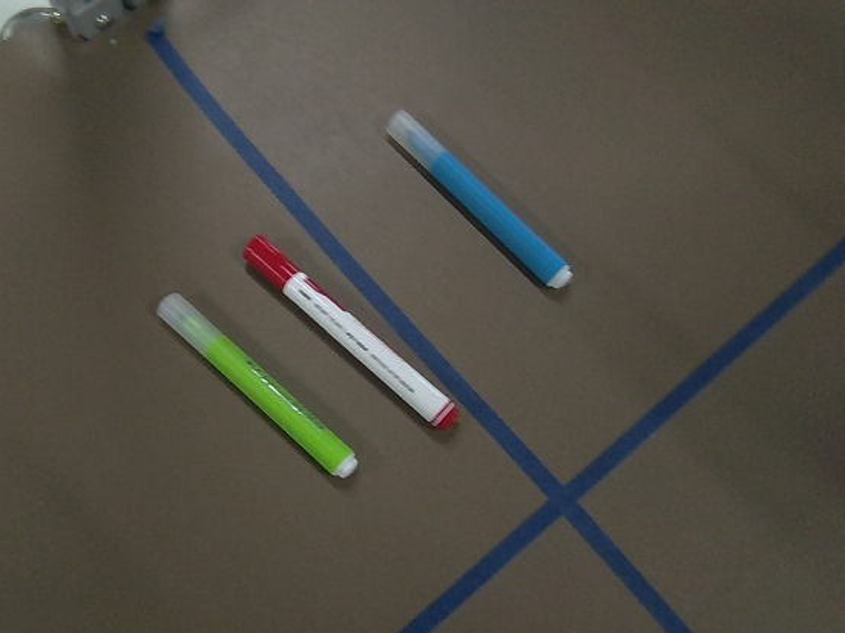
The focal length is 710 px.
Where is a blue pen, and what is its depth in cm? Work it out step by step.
Pixel: (443, 167)
Edges: (392, 116), (566, 284)
Size in the image = sqrt((566 - 392)^2 + (284 - 116)^2) = 242 px
Physical size: about 13.4 cm
Depth = focal length * physical size / size in the image = 710 * 13.4 / 242 = 39.3 cm
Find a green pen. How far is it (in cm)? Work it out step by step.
Pixel: (186, 321)
Edges: (164, 299), (352, 472)
Size in the image = sqrt((352 - 164)^2 + (472 - 299)^2) = 255 px
Physical size: about 13.6 cm
Depth = focal length * physical size / size in the image = 710 * 13.6 / 255 = 37.9 cm
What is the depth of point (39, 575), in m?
0.354
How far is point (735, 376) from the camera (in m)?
0.377
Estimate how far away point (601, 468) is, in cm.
36.7
